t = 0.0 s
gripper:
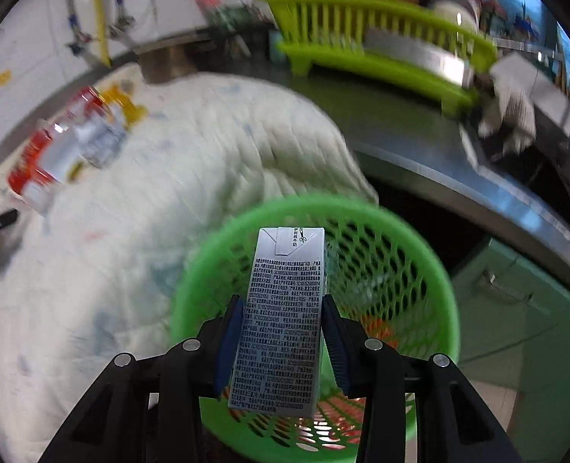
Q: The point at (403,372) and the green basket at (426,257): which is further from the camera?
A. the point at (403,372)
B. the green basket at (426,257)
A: B
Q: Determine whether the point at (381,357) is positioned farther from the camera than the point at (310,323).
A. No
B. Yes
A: A
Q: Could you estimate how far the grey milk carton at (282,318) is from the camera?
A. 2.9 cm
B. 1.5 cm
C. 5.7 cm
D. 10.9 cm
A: D
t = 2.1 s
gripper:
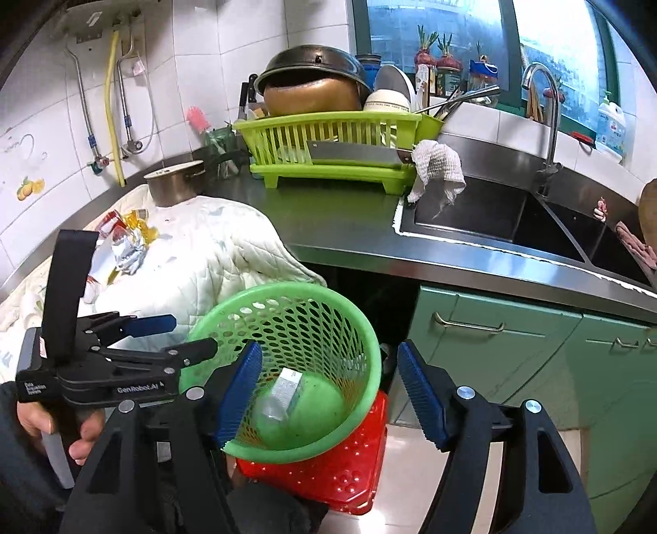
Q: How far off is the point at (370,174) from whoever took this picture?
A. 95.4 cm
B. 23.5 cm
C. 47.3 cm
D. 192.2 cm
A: C
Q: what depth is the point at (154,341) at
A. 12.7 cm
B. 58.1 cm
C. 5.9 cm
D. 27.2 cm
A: D
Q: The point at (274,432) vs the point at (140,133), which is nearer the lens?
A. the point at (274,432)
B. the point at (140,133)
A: A
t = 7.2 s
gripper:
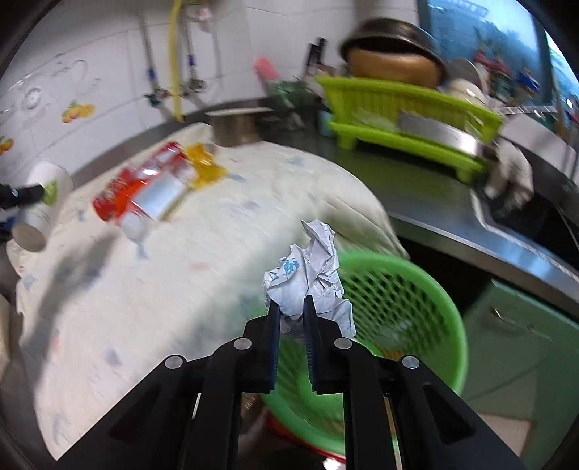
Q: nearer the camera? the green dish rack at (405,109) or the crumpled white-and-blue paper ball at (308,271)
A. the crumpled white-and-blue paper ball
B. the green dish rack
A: A
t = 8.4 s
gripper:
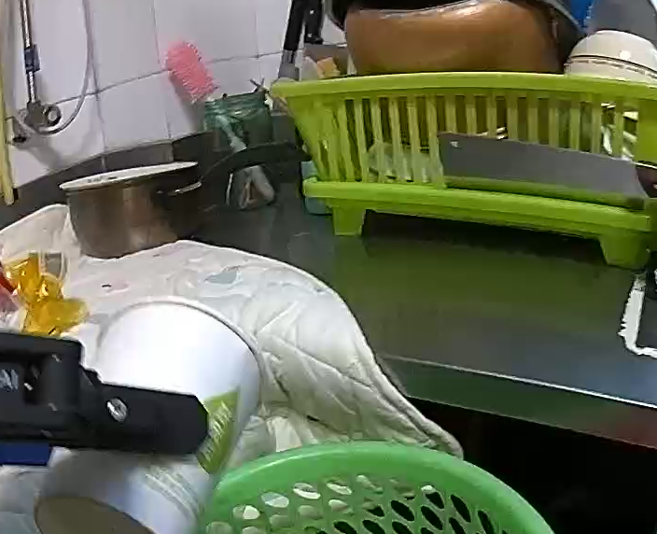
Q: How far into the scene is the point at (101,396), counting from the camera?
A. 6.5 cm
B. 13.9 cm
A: B
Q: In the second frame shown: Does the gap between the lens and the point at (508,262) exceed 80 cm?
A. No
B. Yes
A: A
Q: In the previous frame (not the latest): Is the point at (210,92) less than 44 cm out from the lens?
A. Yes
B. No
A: B
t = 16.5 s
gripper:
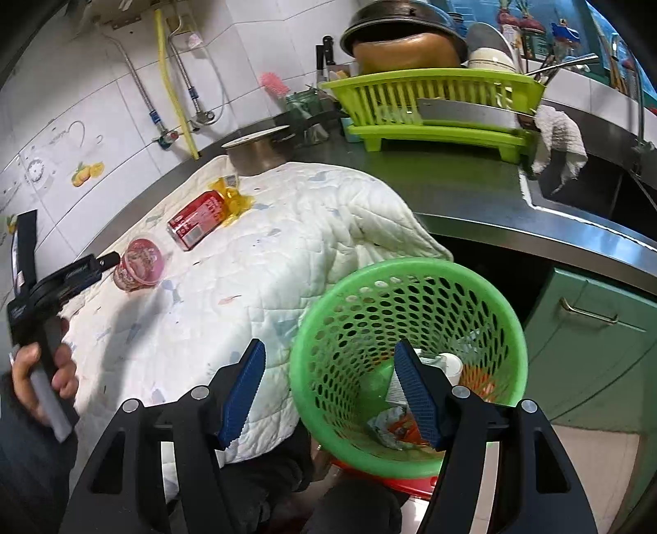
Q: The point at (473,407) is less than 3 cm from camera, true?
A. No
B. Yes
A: A
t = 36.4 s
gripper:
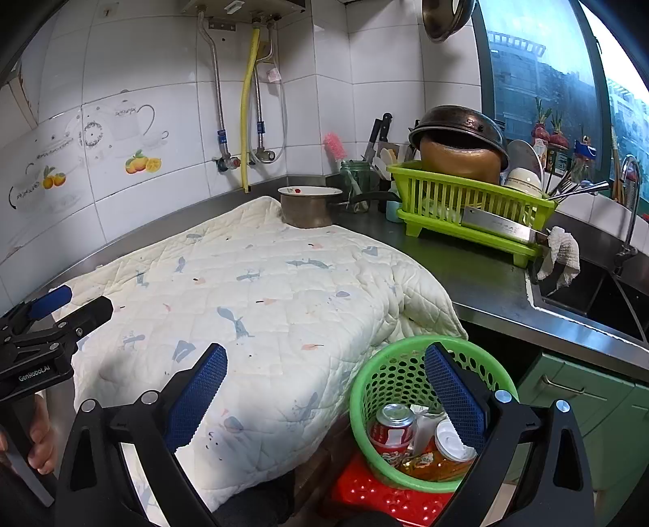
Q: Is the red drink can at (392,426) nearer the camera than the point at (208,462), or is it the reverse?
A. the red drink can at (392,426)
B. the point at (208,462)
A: B
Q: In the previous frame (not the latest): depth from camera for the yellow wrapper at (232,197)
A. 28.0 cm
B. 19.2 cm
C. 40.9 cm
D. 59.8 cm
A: C
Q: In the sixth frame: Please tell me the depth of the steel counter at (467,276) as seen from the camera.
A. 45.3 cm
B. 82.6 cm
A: A
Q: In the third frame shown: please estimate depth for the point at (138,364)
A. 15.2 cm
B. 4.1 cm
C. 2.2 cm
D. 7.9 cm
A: A
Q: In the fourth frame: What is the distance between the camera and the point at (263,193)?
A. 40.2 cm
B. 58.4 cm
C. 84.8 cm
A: C
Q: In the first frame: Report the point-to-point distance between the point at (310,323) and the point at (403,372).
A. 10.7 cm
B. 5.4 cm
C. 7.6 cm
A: B
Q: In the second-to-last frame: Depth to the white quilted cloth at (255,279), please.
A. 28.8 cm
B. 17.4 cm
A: A
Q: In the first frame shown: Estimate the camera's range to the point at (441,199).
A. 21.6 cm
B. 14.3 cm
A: A
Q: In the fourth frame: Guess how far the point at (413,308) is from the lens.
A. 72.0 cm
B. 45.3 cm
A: B
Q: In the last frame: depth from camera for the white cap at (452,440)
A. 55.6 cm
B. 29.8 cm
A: B
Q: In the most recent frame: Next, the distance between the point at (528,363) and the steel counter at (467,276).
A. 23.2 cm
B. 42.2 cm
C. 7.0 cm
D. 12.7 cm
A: A
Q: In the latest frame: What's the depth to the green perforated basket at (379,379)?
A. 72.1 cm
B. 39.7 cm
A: B
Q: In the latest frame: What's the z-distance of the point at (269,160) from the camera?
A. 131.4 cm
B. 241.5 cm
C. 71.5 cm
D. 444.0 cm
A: C
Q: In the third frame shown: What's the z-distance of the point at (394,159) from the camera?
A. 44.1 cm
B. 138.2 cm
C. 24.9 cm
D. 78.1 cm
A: A
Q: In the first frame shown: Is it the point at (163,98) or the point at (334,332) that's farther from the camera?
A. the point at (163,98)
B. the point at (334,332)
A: A
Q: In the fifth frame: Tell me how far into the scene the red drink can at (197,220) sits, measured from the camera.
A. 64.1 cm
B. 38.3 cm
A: B
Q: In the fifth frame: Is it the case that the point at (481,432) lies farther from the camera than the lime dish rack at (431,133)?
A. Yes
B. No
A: B
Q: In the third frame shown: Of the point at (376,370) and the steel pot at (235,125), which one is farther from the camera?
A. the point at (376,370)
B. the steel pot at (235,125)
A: B
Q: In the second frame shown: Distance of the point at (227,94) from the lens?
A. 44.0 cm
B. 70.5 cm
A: B
